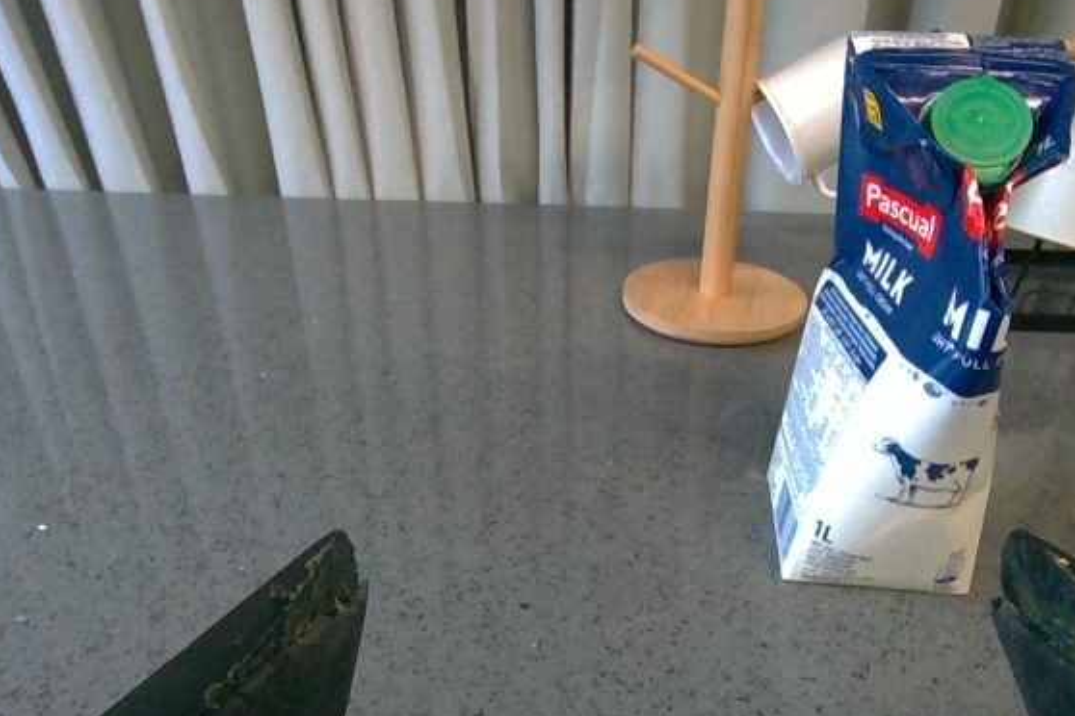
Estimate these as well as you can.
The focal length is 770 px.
If the wooden mug tree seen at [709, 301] is pushed straight away from the green cap seen at [979, 120], which way does the wooden mug tree slide in the image, left or right?
Options: left | right
left
Would the green cap seen at [979, 120] be left of centre in a horizontally flipped copy of this image?
Options: yes | no
yes
To set a cup down right next to the wooden mug tree, which side of the image should it go on, left or right?
Options: right | left
right
In image coordinates where y increases downward, which object has the smaller y value: the wooden mug tree or the green cap seen at [979, 120]?
Options: the green cap | the wooden mug tree
the green cap
Is it correct to say that the wooden mug tree sits nearer to the camera than the green cap seen at [979, 120]?
Options: no | yes
no
If this scene were split into depth-ordered layers for compositing, would the layer for the green cap seen at [979, 120] sit below the layer for the wooden mug tree?
Options: yes | no
no
